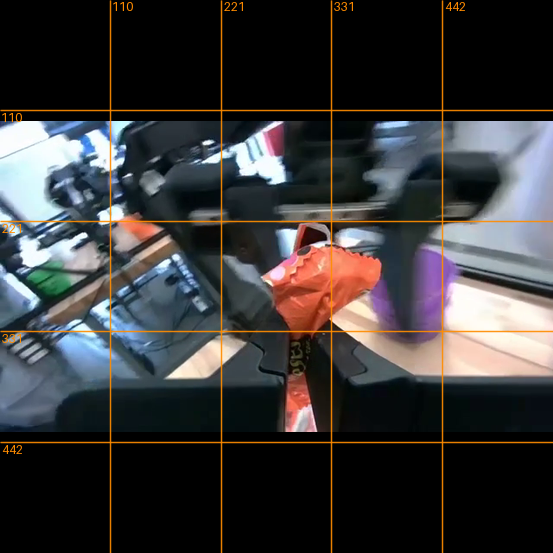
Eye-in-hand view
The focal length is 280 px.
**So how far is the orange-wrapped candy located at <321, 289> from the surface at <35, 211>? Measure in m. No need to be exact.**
2.70 meters

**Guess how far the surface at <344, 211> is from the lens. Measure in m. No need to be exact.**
0.16 meters

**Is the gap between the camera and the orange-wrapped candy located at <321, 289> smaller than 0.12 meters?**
yes

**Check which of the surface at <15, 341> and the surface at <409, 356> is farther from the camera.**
the surface at <15, 341>

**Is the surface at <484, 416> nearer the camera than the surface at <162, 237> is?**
yes

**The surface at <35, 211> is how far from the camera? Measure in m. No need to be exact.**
2.05 meters

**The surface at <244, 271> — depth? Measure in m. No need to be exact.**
0.51 meters

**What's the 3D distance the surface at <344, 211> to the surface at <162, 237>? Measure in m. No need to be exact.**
1.47 meters

